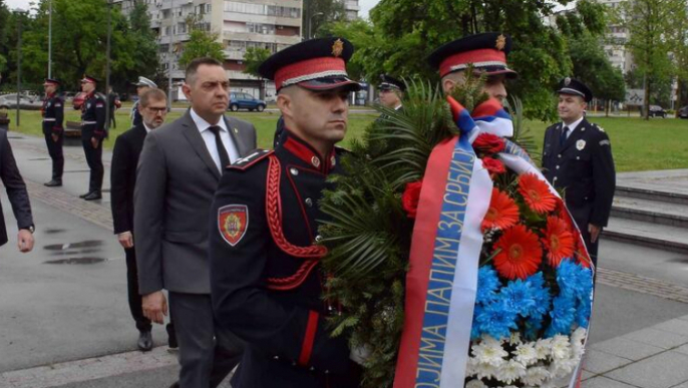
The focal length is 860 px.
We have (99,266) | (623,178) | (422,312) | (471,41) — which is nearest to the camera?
(422,312)

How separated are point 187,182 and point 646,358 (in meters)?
3.77

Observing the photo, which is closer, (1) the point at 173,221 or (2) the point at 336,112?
(2) the point at 336,112

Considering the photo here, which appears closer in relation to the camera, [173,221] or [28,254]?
[173,221]

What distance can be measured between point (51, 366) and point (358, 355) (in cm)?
442

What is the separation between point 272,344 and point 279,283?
209 mm

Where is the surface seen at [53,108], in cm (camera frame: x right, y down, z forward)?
(-627, -184, 1870)

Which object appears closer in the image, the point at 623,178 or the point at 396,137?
the point at 396,137

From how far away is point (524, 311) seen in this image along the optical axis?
94.3 inches

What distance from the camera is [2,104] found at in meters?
63.8

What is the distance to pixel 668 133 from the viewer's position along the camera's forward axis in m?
43.9

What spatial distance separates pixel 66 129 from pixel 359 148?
26.8 metres

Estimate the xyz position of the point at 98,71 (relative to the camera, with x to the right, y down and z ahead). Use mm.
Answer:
(-22474, -11216, 79343)

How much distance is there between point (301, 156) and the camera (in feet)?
9.30

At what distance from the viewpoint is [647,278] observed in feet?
33.6

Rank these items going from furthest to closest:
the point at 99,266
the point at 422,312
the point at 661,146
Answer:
the point at 661,146, the point at 99,266, the point at 422,312

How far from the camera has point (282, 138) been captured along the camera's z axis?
2911 millimetres

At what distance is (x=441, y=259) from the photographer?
2415mm

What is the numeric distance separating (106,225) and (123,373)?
23.5 ft

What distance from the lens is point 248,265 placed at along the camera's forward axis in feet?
8.74

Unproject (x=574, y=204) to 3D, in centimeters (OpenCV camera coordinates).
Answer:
(206, 9, 770)

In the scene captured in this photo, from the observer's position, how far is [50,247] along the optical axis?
37.0 ft

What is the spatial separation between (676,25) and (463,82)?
7318cm
